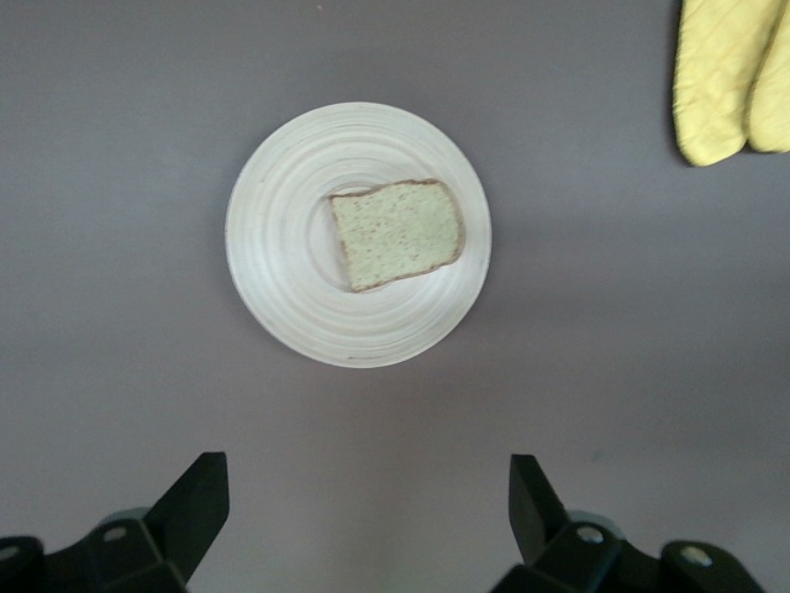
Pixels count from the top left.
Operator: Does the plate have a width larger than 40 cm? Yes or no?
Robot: no
